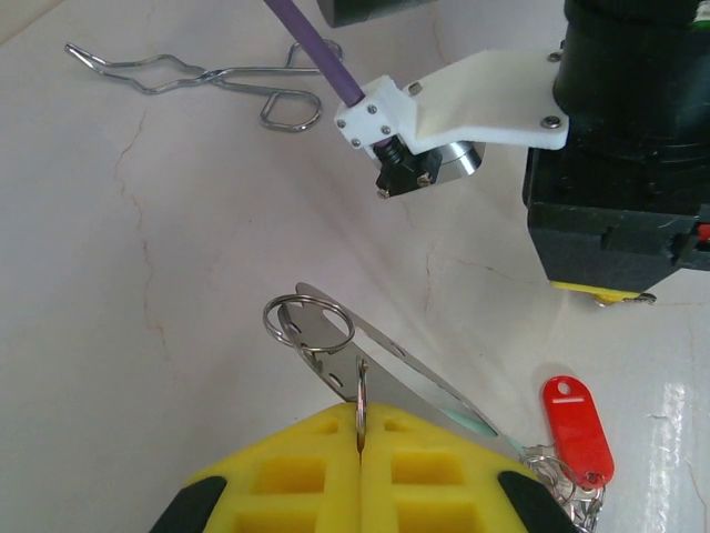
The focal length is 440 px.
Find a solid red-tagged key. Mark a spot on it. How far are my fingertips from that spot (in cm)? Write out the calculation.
Where the fingertips would meet: pixel (363, 428), depth ~ 9.4 cm
Solid red-tagged key: pixel (575, 424), depth ~ 19.7 cm
Forward = object depth - fingertip depth = 19.7 - 9.4 = 10.3 cm
Right of the fingertips ~ 9.8 cm
Down from the fingertips ~ 3.8 cm
Distance = sqrt(forward**2 + right**2 + down**2) = sqrt(10.3**2 + 9.8**2 + 3.8**2) = 14.7 cm
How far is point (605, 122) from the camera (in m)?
0.124
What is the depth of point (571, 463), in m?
0.189
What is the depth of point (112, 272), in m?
0.271
